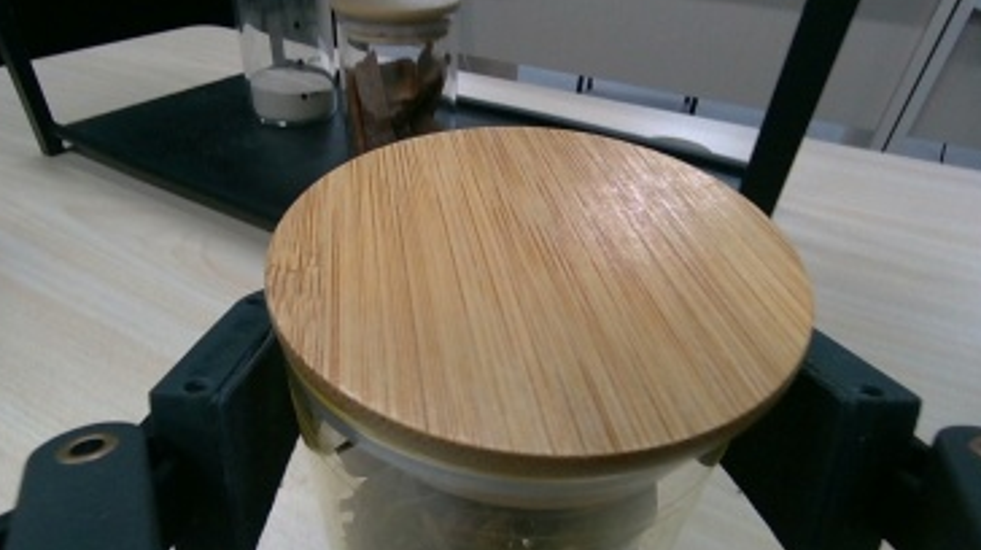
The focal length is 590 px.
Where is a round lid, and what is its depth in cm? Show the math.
Position in the image: (384, 4)
Opposite edges: (332, 4), (456, 4)
Apparent size = 456 - 332 = 124 px
Actual size ≈ 6.1 cm
Depth = focal length × actual size / apparent size = 590 × 6.1 / 124 = 29.0 cm
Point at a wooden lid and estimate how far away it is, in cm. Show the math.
Position in the image: (543, 300)
Opposite edges: (269, 284), (809, 320)
Apparent size = √((809 - 269)² + (320 - 284)²) = 541 px
Actual size ≈ 5.2 cm
Depth = focal length × actual size / apparent size = 590 × 5.2 / 541 = 5.7 cm
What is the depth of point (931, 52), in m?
1.233
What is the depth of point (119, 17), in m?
1.145
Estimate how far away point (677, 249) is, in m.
0.063
